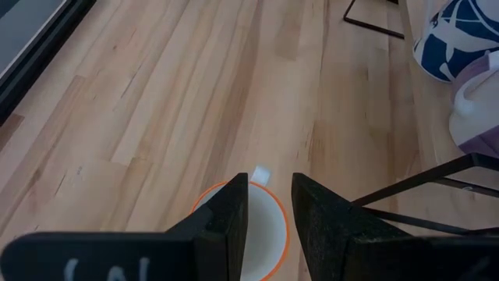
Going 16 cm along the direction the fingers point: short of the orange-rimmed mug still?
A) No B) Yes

A

